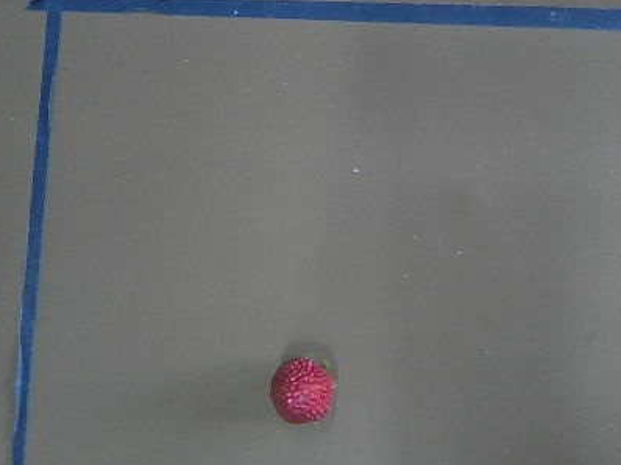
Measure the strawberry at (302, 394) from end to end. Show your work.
Real span ~ 3.1 cm
Opposite edges: (302, 358), (302, 422)
Apparent span = 422 - 358 = 64 px
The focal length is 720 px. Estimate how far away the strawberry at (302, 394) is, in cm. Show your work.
Distance from the camera = focal length * real span / apparent span = 720 * 3.1 / 64 = 34.9 cm
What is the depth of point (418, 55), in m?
0.363
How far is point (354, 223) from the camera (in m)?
0.370
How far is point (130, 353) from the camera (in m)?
0.400
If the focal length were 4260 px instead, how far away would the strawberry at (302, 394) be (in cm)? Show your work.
Distance from the camera = focal length * real span / apparent span = 4260 * 3.1 / 64 = 206.3 cm
